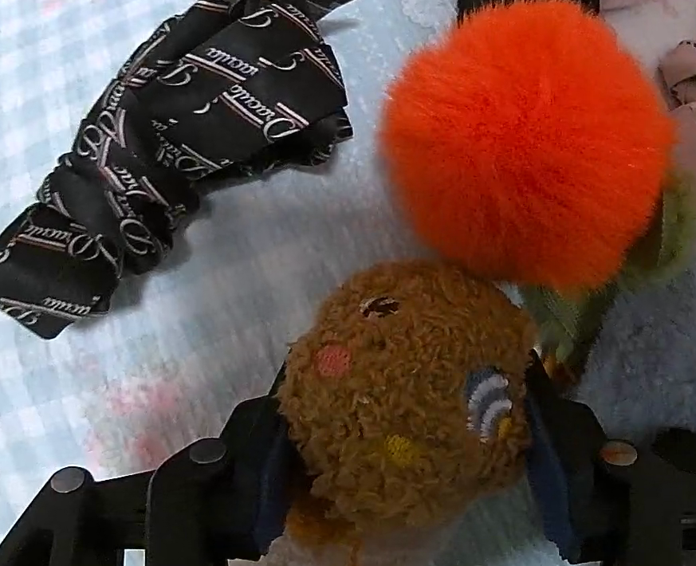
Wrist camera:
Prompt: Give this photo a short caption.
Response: Gripper around a curly plush toy

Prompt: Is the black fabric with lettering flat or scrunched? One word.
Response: Scrunched

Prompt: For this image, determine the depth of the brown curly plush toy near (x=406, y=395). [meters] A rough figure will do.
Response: 0.08m

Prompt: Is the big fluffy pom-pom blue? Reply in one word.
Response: Orange

